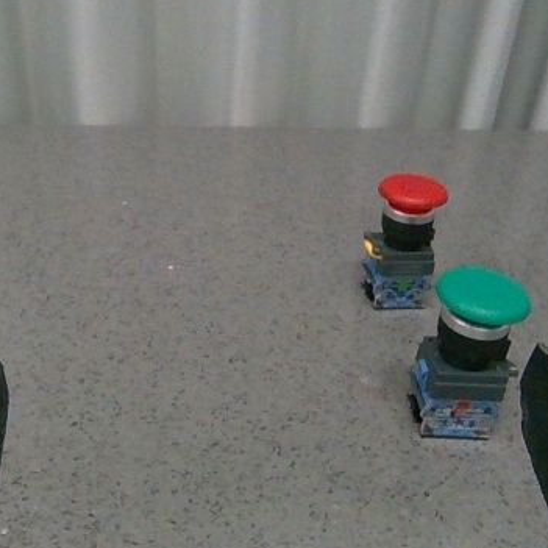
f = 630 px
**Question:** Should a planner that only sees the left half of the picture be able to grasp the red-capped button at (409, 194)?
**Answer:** No.

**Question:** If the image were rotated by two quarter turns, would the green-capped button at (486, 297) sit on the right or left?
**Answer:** Left.

